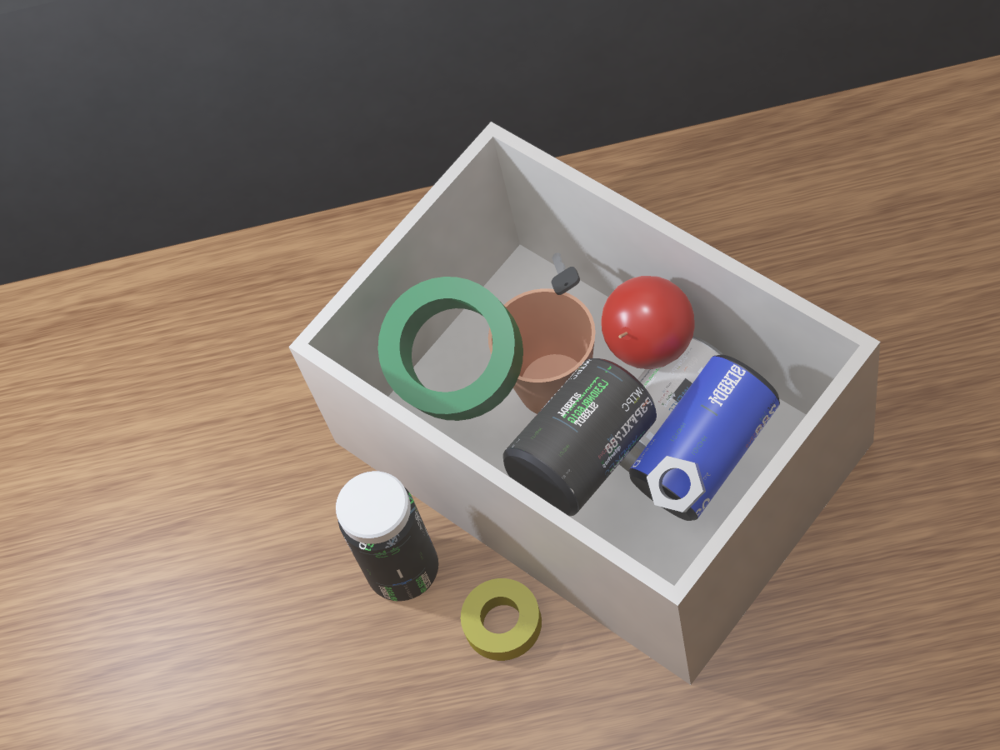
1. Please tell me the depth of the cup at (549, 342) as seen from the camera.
Approximately 1.62 metres.
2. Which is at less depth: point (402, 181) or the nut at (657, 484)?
The nut at (657, 484) is closest.
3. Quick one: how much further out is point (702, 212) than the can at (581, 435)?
0.26 metres more distance.
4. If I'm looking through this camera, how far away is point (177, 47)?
Looks like 1.81 metres.
